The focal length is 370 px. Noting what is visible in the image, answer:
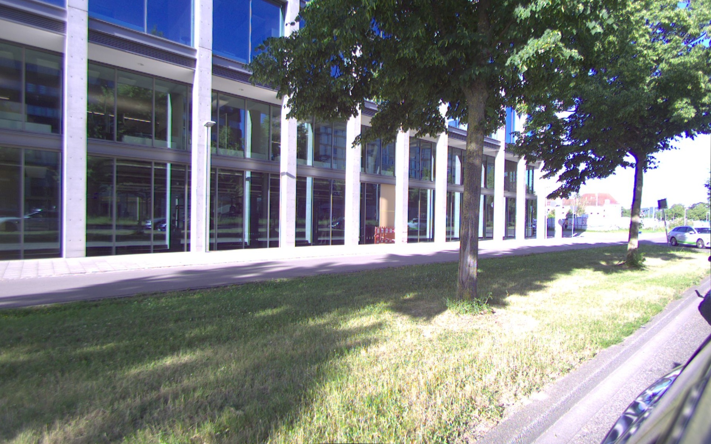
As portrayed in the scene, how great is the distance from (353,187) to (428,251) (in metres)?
4.86

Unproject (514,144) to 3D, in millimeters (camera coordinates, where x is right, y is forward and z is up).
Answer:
(6372, 14261, 2742)

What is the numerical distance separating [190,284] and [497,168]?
83.8 feet

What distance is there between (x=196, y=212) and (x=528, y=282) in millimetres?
11019

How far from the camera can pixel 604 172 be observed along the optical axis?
14713 millimetres

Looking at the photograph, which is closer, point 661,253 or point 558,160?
point 558,160

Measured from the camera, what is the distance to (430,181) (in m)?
25.1

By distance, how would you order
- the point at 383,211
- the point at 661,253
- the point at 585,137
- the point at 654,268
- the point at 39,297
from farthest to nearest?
1. the point at 383,211
2. the point at 661,253
3. the point at 585,137
4. the point at 654,268
5. the point at 39,297

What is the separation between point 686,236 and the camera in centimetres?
2554

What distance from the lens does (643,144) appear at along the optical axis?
12.0 metres

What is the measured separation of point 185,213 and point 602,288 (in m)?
14.1

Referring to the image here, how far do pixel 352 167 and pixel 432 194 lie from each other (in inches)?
364

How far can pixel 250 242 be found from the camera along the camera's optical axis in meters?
18.5

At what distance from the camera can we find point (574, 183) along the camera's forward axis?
13.7m

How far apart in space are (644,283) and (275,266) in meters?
9.04

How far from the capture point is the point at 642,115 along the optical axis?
12.2 metres

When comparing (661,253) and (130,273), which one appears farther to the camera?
(661,253)

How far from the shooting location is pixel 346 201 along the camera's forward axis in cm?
1856

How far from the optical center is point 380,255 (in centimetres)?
1386

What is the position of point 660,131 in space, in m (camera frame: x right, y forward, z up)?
(9.91, 11.75, 2.67)

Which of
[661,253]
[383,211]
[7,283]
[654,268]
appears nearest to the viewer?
[7,283]

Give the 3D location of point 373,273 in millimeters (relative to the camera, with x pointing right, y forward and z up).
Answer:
(596, 9878, -1433)

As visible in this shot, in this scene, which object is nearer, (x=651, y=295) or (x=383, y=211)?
(x=651, y=295)
